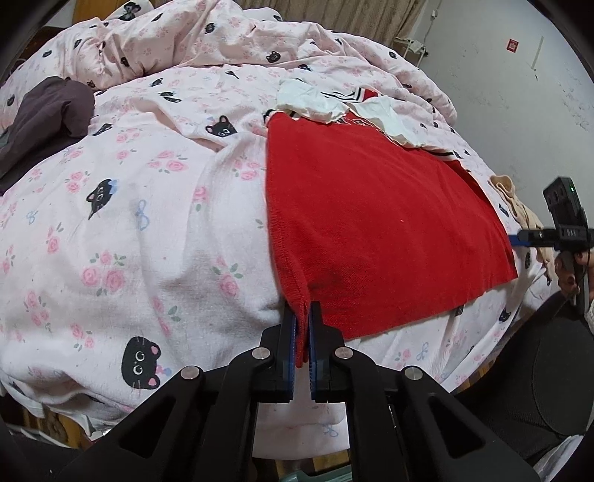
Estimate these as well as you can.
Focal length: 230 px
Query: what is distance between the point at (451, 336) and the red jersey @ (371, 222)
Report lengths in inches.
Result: That's roughly 5.9in.
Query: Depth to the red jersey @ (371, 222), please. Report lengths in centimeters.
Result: The camera is 13.6cm from the red jersey @ (371, 222).
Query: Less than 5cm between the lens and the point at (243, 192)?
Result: nope
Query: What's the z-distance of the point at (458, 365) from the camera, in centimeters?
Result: It's about 17.4cm away.
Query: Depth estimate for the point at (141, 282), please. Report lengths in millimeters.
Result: About 93mm.
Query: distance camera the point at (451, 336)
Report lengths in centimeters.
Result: It's about 17.2cm away.
